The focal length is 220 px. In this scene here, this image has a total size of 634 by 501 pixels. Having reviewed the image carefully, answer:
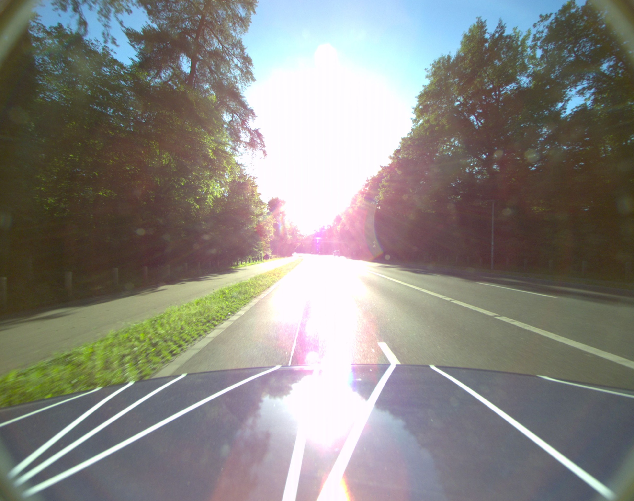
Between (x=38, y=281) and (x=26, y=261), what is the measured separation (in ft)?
2.79

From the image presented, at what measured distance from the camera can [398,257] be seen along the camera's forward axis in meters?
46.3

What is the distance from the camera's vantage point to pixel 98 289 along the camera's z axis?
9.01m

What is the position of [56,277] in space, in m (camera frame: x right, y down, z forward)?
(-9.43, 0.87, 8.01)

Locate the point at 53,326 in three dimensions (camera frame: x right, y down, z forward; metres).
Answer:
(-6.20, 1.72, 5.21)

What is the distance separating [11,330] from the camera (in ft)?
16.2

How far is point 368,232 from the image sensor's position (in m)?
45.1

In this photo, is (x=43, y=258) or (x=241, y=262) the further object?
(x=241, y=262)

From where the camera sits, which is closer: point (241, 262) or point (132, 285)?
point (132, 285)

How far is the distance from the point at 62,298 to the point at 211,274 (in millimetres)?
9557

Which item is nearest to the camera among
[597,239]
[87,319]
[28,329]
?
[28,329]

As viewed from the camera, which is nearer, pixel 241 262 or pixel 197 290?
pixel 197 290

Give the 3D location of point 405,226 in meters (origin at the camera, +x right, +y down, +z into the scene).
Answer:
(17.52, -5.30, 44.68)

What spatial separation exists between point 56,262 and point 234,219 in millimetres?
12664

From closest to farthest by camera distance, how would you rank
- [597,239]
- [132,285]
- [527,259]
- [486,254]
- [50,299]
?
1. [50,299]
2. [132,285]
3. [597,239]
4. [527,259]
5. [486,254]

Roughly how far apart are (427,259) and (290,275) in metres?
24.2

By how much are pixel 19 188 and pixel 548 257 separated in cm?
2598

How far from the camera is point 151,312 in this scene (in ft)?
21.2

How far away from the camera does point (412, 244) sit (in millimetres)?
36464

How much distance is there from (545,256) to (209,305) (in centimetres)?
2047

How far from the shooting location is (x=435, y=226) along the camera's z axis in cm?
2818

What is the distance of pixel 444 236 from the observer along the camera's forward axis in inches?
1181

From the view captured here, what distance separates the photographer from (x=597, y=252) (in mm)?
12266
